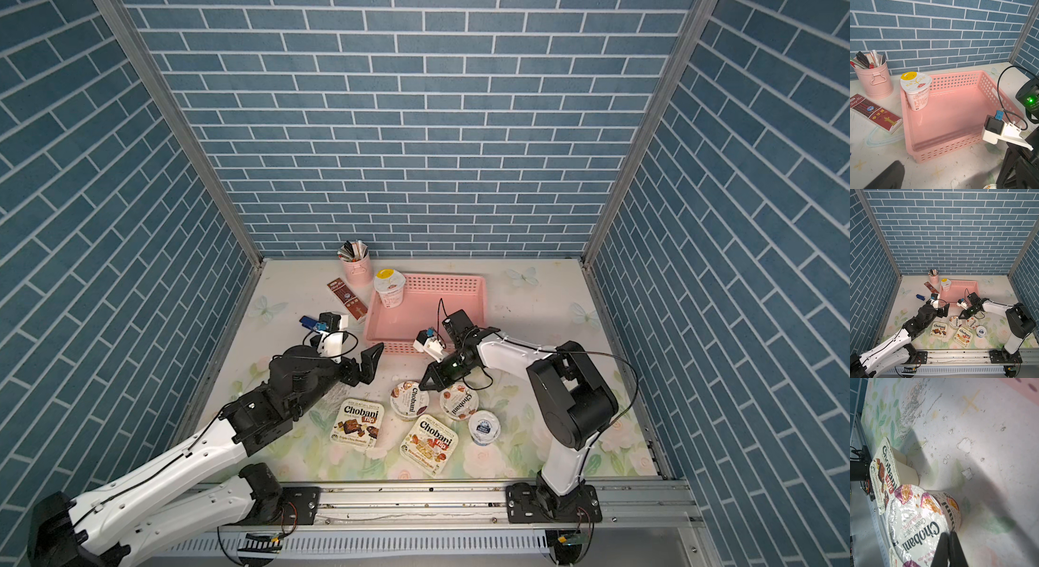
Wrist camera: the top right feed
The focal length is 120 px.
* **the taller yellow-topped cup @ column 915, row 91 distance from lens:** 33.5 cm
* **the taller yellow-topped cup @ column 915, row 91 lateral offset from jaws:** 12.2 cm left
